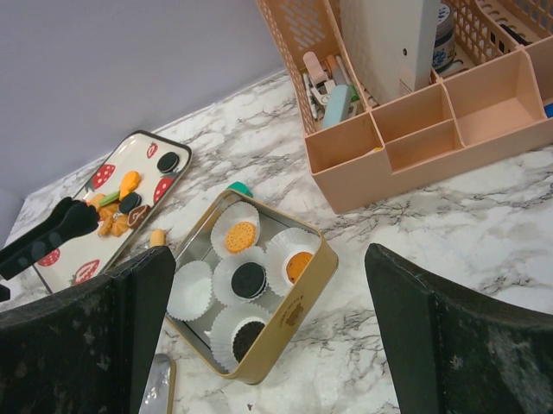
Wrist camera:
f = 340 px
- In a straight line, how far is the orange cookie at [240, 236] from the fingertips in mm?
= 321
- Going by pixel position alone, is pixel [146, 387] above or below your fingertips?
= Below.
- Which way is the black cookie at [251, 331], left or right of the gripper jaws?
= left
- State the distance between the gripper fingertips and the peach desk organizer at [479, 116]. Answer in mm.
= 369
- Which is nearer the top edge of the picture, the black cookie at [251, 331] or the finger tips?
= The finger tips.
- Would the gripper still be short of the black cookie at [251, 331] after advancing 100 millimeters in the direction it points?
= No.
